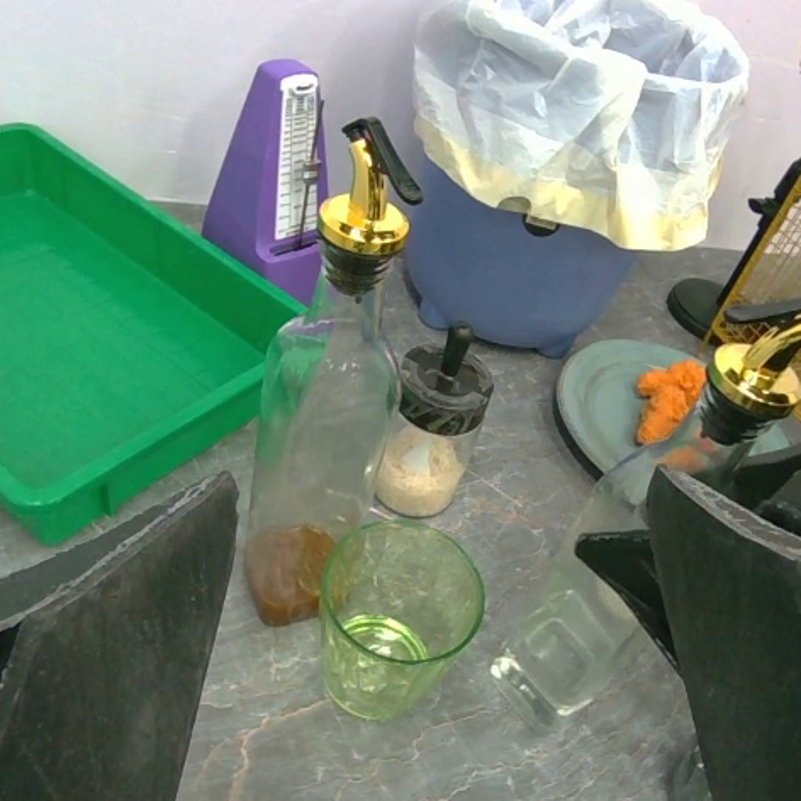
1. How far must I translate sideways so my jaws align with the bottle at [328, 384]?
left: 5.1 centimetres
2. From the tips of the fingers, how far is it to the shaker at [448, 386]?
30.8 centimetres
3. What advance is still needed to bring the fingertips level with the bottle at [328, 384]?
12.5 centimetres
